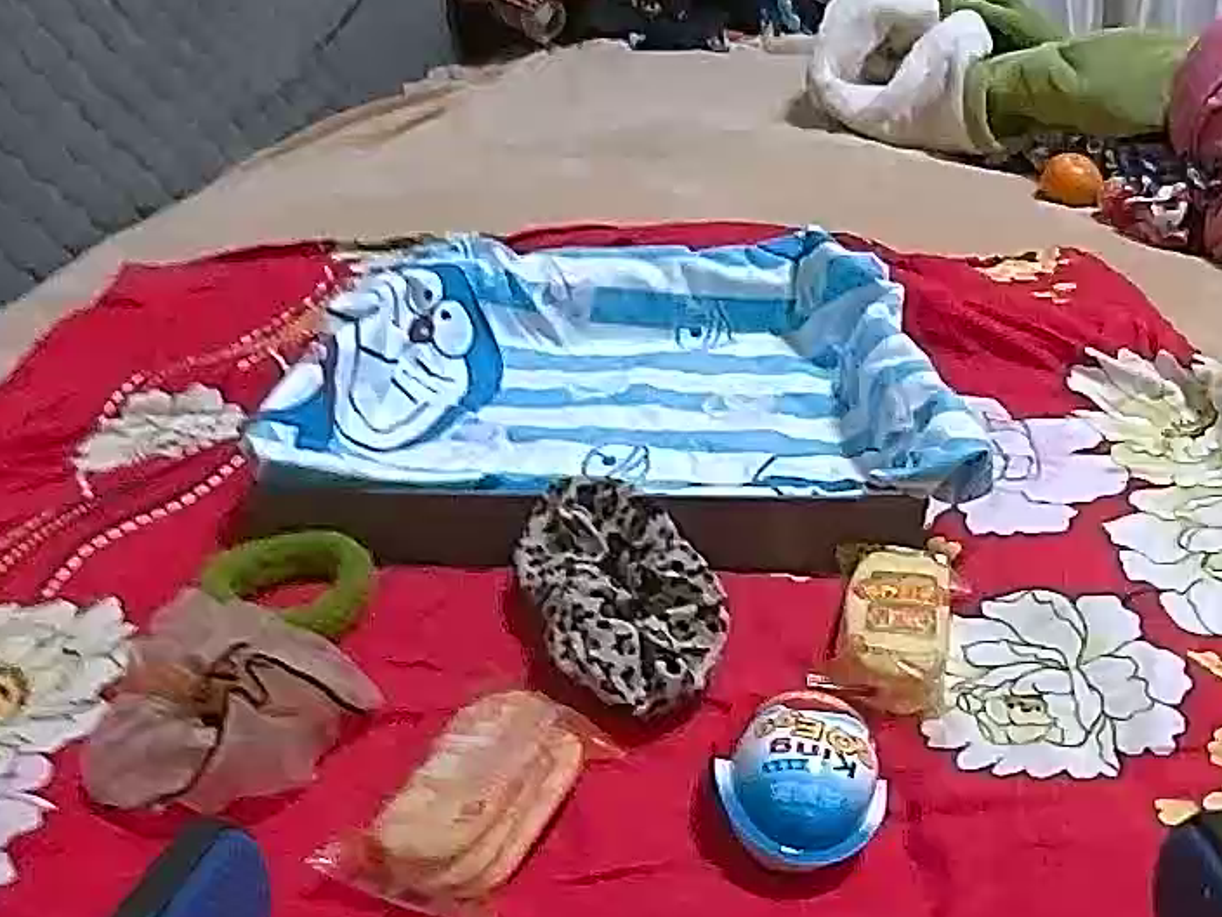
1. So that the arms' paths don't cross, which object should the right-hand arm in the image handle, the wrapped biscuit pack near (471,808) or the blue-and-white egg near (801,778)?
The blue-and-white egg.
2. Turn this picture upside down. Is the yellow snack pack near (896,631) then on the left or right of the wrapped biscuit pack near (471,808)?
Left.
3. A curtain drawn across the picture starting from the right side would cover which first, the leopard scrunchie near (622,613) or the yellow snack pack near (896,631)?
The yellow snack pack.
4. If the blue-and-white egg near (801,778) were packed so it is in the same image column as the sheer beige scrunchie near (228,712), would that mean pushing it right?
No.
